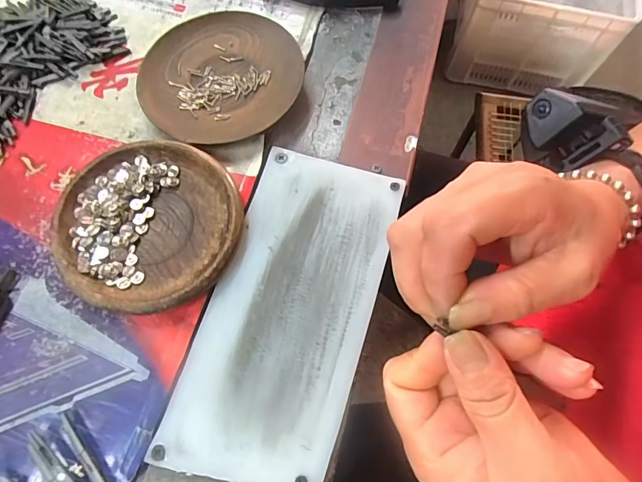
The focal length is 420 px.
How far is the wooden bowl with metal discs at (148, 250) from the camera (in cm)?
26.3
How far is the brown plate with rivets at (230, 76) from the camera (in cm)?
30.6
